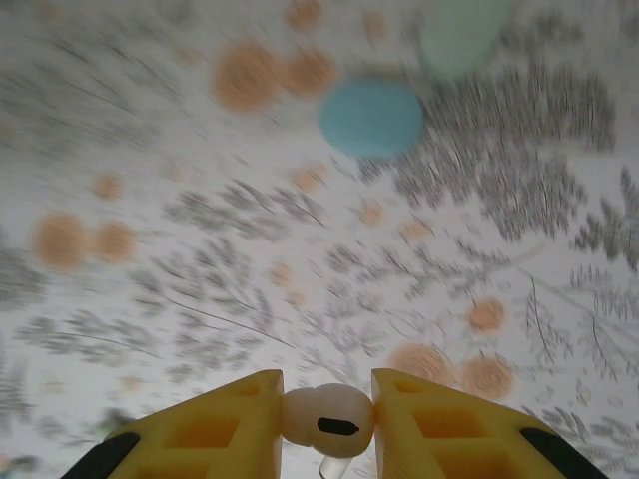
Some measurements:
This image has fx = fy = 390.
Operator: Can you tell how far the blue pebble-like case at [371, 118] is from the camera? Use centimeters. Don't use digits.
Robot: Twenty-two centimetres
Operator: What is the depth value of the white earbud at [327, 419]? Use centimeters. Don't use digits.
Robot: Eight centimetres
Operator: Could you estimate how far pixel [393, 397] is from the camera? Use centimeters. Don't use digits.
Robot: Seven centimetres
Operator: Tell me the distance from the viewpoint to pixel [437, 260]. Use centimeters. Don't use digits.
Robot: Twenty-four centimetres
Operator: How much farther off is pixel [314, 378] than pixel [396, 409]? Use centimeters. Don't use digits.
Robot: Eighteen centimetres
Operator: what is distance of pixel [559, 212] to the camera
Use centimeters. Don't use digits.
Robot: Twenty-three centimetres
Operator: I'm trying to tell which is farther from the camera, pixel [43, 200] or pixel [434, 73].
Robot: Pixel [43, 200]
